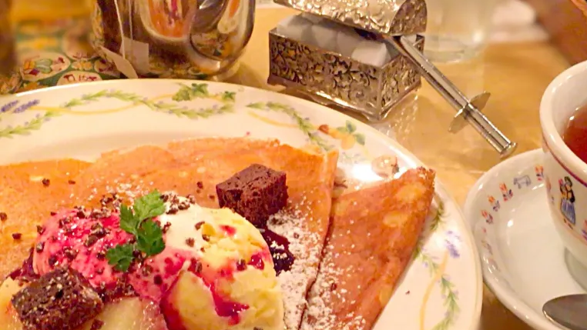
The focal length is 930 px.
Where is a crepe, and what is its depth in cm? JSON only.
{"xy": [347, 295], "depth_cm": 36.8}
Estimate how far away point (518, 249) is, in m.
0.393
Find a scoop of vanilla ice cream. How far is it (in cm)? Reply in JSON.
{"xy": [223, 279], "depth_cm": 34.9}
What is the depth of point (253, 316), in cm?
35.1
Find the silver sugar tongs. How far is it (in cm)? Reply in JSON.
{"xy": [455, 98], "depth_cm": 47.1}
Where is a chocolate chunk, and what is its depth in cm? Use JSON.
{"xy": [55, 305], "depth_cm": 31.8}
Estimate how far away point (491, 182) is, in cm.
41.2
